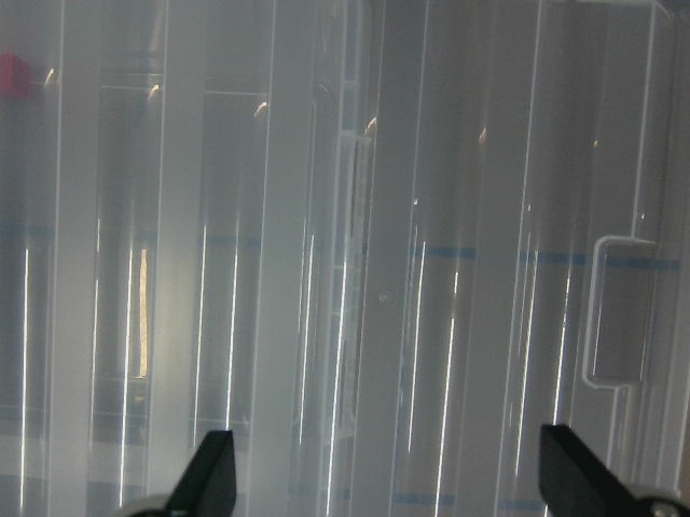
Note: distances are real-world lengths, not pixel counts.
Question: Between pixel column 437, row 192 and pixel column 424, row 133, how far is it? Use a full sentence.
Answer: In the real scene, pixel column 424, row 133 and pixel column 437, row 192 are separated by 55 millimetres, point to point.

Question: Give the 3D distance separating pixel column 388, row 212 and pixel column 464, row 455. Use a full sentence.
Answer: The vector from pixel column 388, row 212 to pixel column 464, row 455 has a length of 242 millimetres.

Question: What's the 3D distance pixel column 597, row 64 to pixel column 423, row 263? Use a full sentence.
Answer: Pixel column 423, row 263 lies at a distance from pixel column 597, row 64 of about 238 millimetres.

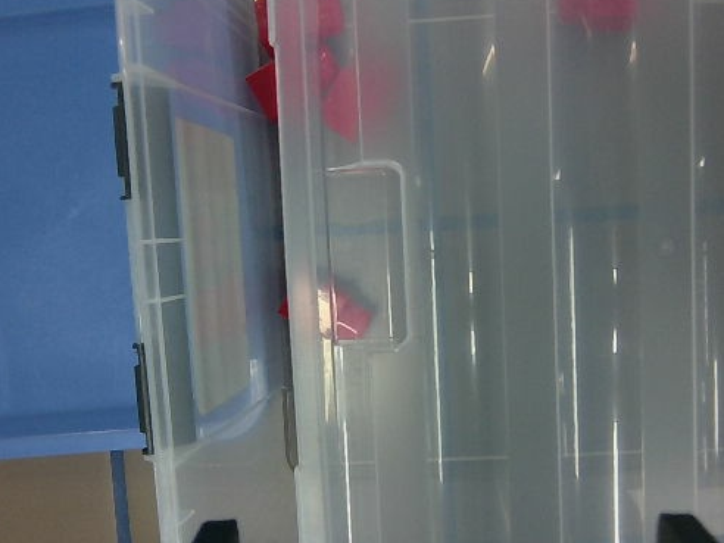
Question: Between pixel column 197, row 211 and pixel column 130, row 43, how far is it? Use a full sentence.
Answer: In the real scene, pixel column 130, row 43 and pixel column 197, row 211 are separated by 86 millimetres, point to point.

Question: Give the 3D distance separating pixel column 190, row 161 and pixel column 255, row 374. Use a full sentence.
Answer: The vector from pixel column 190, row 161 to pixel column 255, row 374 has a length of 147 millimetres.

Question: What's the 3D distance pixel column 367, row 315 to pixel column 152, row 501? Use a full sentence.
Answer: Pixel column 152, row 501 lies at a distance from pixel column 367, row 315 of about 210 millimetres.

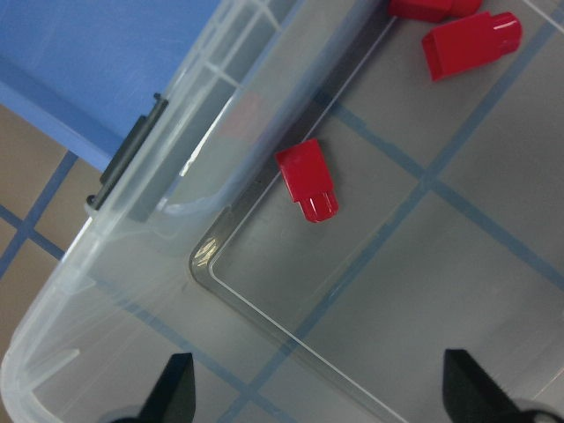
Question: Between pixel column 44, row 117 and pixel column 429, row 105, how far is it? Use a full sentence.
Answer: In the real scene, pixel column 429, row 105 and pixel column 44, row 117 are separated by 285 millimetres, point to point.

Question: Give the 3D distance separating pixel column 67, row 40 and pixel column 367, row 28. Use a full sentence.
Answer: The vector from pixel column 67, row 40 to pixel column 367, row 28 has a length of 228 millimetres.

Question: What's the 3D distance pixel column 306, row 349 to pixel column 379, row 27? Use a full sentence.
Answer: Pixel column 379, row 27 lies at a distance from pixel column 306, row 349 of about 256 millimetres.

